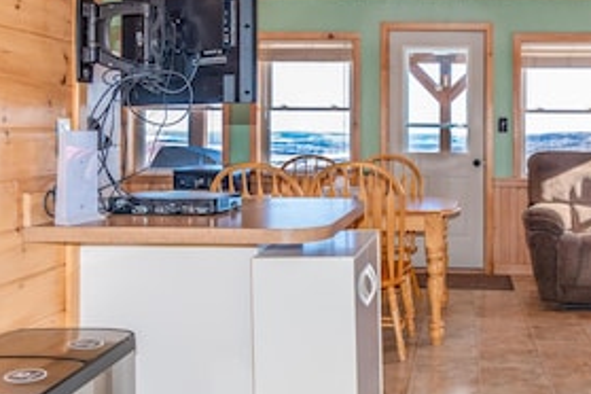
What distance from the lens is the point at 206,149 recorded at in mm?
8489

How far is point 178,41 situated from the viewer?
264 centimetres

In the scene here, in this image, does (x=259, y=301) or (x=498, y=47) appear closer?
(x=259, y=301)

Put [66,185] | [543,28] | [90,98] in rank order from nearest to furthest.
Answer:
1. [66,185]
2. [90,98]
3. [543,28]

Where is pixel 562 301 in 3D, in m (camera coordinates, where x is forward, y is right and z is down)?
(6.35, 1.70, 0.67)

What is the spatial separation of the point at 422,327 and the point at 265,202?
2697 millimetres

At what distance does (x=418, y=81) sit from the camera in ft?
28.1

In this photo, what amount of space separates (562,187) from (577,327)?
1.42m

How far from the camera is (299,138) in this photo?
8665mm

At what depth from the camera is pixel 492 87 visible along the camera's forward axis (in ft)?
27.9

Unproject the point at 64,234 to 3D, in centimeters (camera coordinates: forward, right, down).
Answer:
(229, -54, 9)

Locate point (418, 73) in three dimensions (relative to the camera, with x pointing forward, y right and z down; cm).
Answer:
(857, 104, -105)

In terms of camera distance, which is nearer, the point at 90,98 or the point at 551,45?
the point at 90,98

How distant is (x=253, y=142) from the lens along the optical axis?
8.61 metres

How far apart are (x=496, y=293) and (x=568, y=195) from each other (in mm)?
862

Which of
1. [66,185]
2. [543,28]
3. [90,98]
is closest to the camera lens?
[66,185]

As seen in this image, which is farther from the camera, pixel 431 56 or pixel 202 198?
pixel 431 56

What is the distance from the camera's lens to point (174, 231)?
2278 mm

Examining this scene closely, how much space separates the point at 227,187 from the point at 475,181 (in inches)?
155

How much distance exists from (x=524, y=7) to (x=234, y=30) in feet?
21.0

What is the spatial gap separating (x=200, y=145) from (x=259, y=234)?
6480 millimetres

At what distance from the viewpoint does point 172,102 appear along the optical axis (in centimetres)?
268

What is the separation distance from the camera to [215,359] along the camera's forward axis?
262cm
